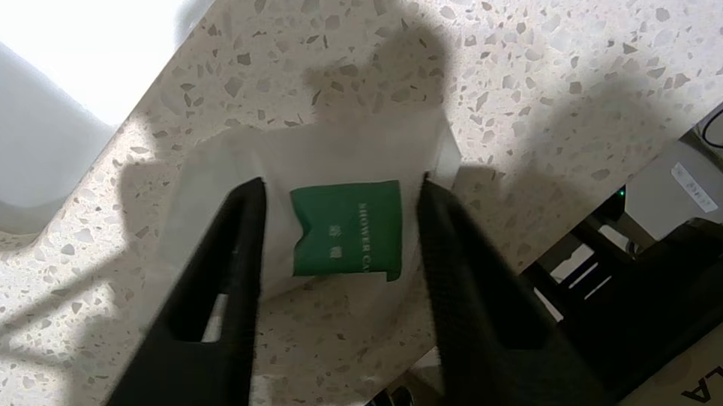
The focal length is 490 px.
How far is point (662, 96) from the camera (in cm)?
14.0
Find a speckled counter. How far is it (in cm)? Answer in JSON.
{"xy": [497, 34], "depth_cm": 13.0}
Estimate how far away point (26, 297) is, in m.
0.159
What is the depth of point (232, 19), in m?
0.127
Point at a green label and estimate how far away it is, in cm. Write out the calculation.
Pixel: (347, 229)
Edge pixels: (302, 234), (401, 230)
Size in pixels = √((401 - 302)² + (234 - 230)²) = 99 px
Actual size ≈ 2.5 cm
Depth = focal length · actual size / size in pixels = 490 · 2.5 / 99 = 12.4 cm
